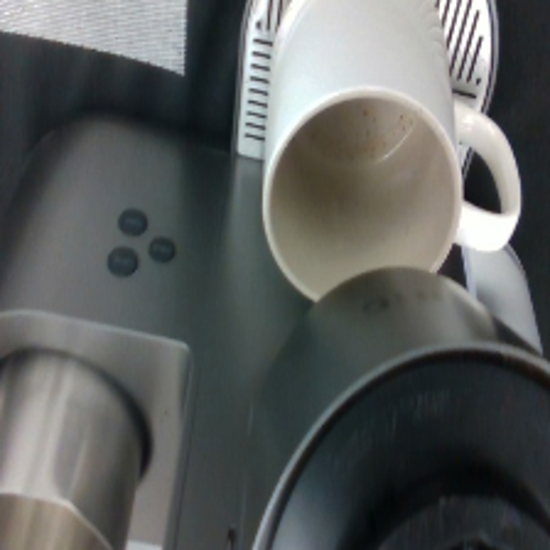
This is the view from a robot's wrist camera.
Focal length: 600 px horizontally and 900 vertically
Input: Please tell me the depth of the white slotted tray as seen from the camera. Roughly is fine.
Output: Approx. 13 in
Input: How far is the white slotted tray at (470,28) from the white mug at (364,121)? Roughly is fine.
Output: Approx. 3 in
